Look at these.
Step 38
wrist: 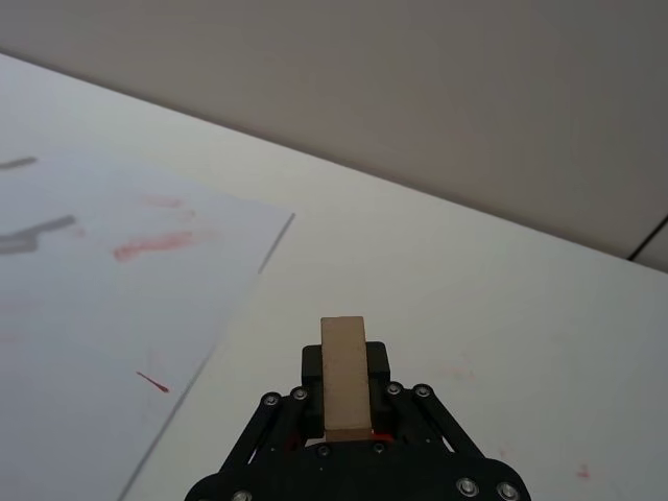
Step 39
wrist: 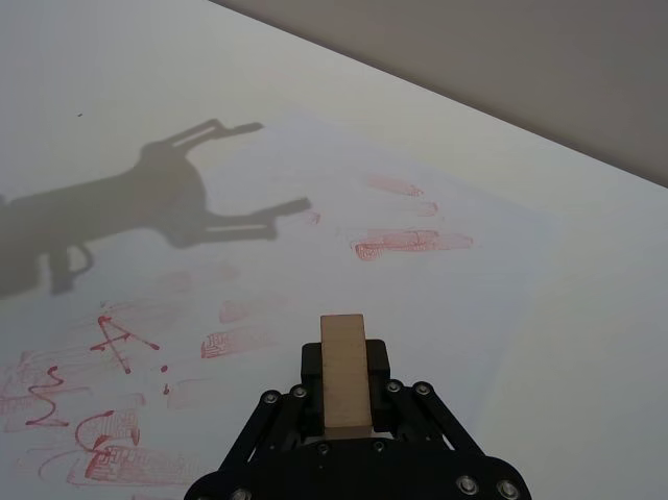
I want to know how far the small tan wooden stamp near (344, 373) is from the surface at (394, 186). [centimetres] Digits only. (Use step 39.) 15.5
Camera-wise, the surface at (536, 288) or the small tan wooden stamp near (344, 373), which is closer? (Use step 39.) small tan wooden stamp near (344, 373)
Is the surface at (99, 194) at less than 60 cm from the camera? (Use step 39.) yes
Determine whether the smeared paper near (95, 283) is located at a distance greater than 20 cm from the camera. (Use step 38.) yes
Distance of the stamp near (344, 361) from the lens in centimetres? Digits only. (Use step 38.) 15.2
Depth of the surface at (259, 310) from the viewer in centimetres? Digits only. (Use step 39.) 22.0
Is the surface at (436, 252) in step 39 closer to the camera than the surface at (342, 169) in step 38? yes
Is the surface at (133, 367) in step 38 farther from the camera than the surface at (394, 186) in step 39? no
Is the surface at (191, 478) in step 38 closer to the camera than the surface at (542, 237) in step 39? yes
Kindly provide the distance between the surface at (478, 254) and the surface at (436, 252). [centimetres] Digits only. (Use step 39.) 2.6
